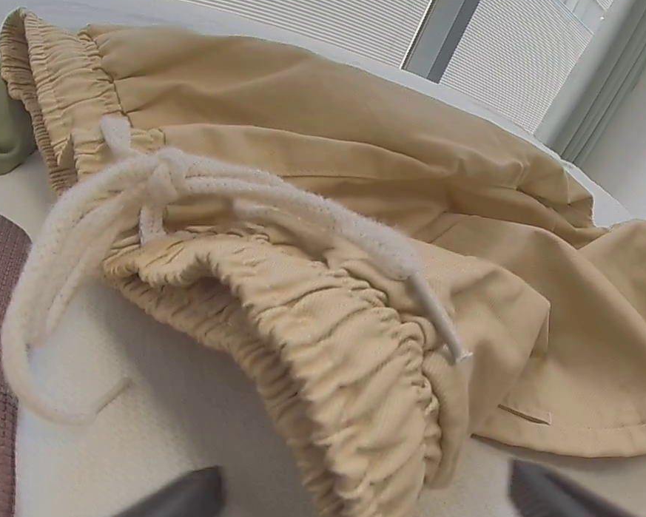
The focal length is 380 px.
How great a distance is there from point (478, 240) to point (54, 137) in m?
0.201

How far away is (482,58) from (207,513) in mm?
1655

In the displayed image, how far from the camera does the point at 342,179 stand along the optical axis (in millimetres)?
145

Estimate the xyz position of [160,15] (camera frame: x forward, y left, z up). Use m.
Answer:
(0.541, 0.267, 0.391)

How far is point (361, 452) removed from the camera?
0.059 m

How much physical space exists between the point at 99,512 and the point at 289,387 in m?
0.066

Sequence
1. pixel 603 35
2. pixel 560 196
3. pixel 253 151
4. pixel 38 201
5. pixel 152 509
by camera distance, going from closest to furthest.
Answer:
pixel 152 509, pixel 253 151, pixel 38 201, pixel 560 196, pixel 603 35

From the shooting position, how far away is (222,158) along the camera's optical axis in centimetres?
12.3

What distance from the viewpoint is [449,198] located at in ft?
0.660

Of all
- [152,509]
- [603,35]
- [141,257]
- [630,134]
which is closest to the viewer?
[152,509]

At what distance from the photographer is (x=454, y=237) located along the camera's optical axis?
7.91 inches

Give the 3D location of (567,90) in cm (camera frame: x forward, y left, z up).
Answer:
(148.4, -111.3, 79.5)

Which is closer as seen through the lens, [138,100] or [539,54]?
[138,100]

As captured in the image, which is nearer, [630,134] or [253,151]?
[253,151]

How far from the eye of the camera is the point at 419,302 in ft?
0.262

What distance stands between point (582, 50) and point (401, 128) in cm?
193.6

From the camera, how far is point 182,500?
75 mm

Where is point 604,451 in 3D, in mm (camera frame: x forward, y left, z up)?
(133, -126, -87)

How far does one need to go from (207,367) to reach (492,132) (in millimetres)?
188

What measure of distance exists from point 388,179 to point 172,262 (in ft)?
0.331

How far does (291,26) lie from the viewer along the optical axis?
112.8 centimetres

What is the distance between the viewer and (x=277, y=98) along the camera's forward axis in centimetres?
13.8
